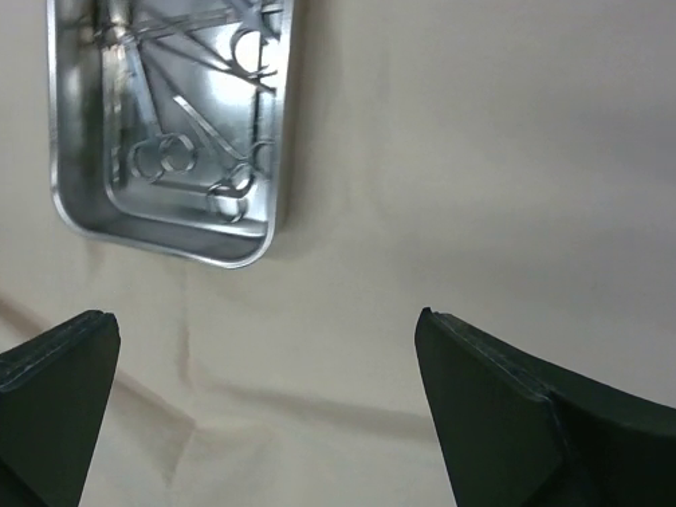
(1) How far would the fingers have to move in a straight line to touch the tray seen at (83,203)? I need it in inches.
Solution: 10 inches
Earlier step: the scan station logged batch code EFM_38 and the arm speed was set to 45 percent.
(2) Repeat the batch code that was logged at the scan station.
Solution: Batch code EFM_38
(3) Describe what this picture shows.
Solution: A shiny metal tray holding several scissor-like metal instruments sits on a pale cloth, with two dark gripper fingers at the bottom of the view.
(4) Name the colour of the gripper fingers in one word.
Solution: Black
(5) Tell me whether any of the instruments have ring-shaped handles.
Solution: Yes, several of them have ring-shaped handles.
